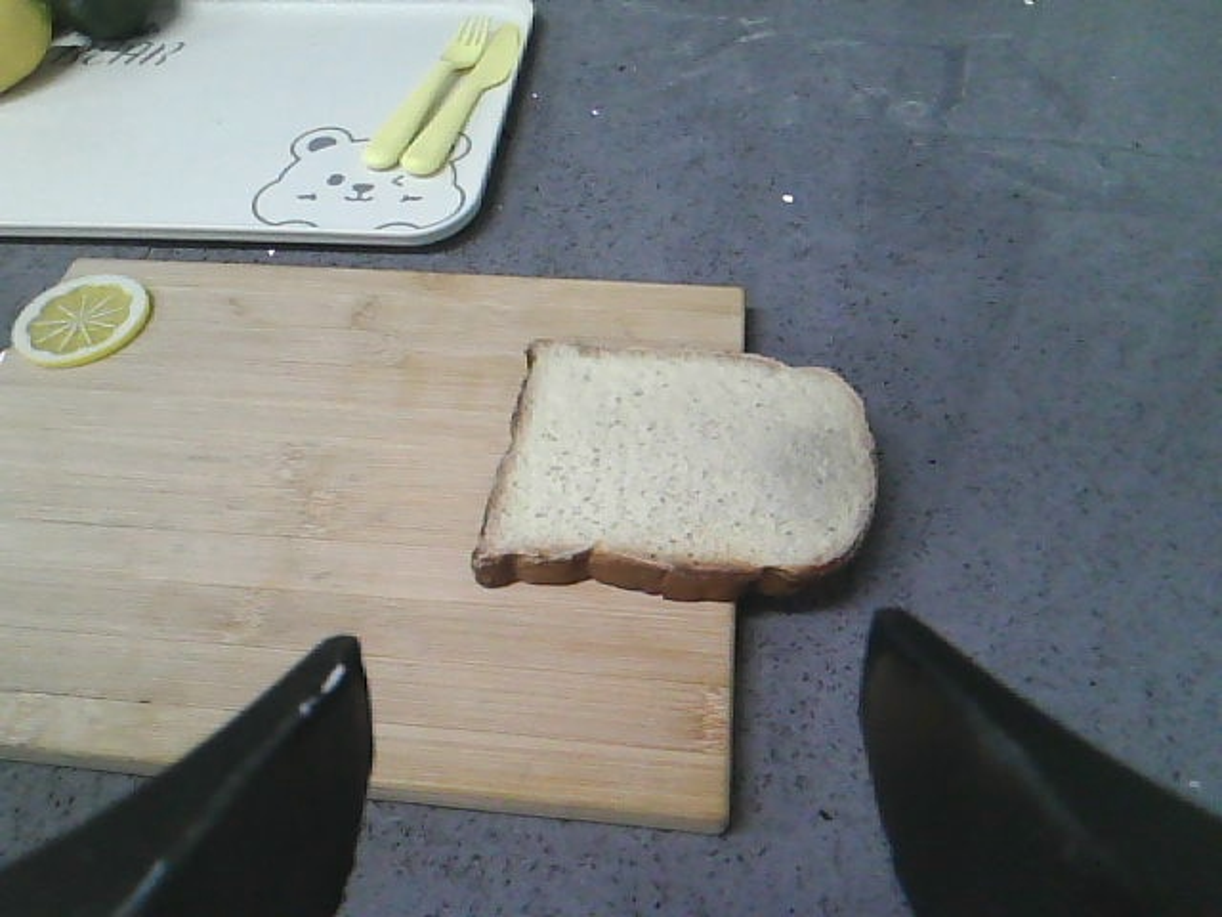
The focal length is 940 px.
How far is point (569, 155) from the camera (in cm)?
53.6
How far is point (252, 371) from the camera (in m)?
0.410
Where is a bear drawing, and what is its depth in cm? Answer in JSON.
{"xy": [325, 190], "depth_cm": 51.7}
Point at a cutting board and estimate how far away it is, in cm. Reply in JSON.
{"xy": [243, 488], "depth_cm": 36.9}
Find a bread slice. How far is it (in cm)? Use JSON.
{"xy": [690, 476], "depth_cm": 34.1}
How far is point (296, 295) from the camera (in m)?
0.441
